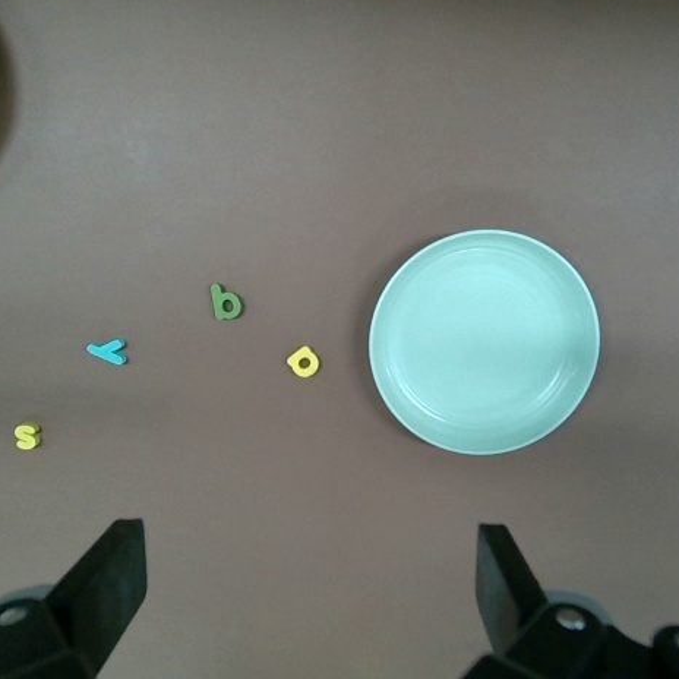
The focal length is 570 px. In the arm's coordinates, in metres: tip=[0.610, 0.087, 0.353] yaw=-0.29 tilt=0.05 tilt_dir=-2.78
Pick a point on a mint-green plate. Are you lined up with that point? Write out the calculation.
Mint-green plate: at (485, 331)
Spot straight below the gripper: (353, 337)
Error right in the picture ~ 0.117 m
Error up in the picture ~ 0.006 m
Picture right, in the arm's axes = (cos(yaw), sin(yaw)) = (cos(-0.29), sin(-0.29)) = (0.958, -0.286)
Picture up, in the arm's axes = (-sin(yaw), cos(yaw)) = (0.286, 0.958)
Move = error right * picture right + error up * picture up = 0.117 * (0.958, -0.286) + 0.006 * (0.286, 0.958) = (0.114, -0.028) m
Target = tip + move = (0.610, 0.087) + (0.114, -0.028) = (0.724, 0.059) m
Distance to move = sqrt(0.114**2 + (-0.028)**2) = 0.117 m
Lined up (within 0.02 m)? 0.117 >= 0.02, so no
